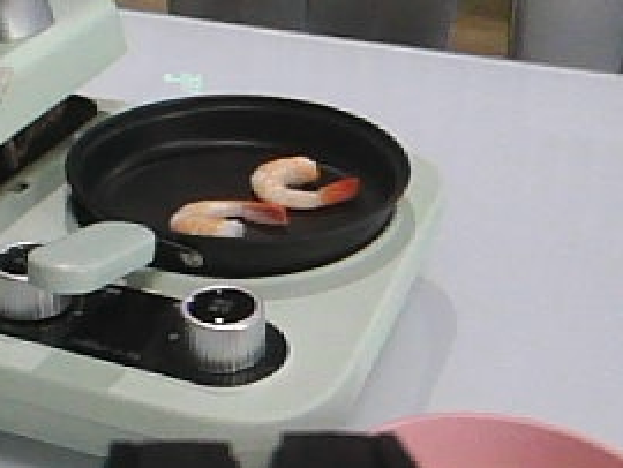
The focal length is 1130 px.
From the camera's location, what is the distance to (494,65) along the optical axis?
0.897 m

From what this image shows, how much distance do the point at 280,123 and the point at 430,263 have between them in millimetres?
111

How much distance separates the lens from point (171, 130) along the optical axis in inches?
23.39

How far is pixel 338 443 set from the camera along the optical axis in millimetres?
109

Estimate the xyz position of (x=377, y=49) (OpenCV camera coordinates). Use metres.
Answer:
(0.053, -0.150, 0.926)

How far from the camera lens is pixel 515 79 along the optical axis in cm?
87.3

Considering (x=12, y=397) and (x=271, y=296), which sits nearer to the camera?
(x=12, y=397)

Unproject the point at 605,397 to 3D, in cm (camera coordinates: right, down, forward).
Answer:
(13.1, 7.3, 52.1)

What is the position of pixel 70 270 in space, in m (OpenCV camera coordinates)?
(-0.086, 0.013, 0.400)

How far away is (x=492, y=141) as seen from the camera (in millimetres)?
770

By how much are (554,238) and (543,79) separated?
0.257 m

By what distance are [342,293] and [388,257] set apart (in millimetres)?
38

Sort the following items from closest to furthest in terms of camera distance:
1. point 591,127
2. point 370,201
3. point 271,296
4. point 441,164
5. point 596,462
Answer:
point 596,462, point 271,296, point 370,201, point 441,164, point 591,127

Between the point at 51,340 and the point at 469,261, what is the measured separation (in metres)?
0.267

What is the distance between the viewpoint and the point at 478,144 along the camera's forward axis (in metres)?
0.765

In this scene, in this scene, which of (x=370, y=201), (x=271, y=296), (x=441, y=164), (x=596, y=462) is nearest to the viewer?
(x=596, y=462)

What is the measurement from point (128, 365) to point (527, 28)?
36.66 inches

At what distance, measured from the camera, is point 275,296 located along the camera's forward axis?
0.467 metres

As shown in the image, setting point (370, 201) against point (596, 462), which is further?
point (370, 201)

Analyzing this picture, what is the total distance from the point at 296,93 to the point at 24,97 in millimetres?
337

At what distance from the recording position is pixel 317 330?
0.447 meters

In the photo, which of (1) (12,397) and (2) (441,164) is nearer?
(1) (12,397)

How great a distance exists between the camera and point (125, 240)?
0.431m
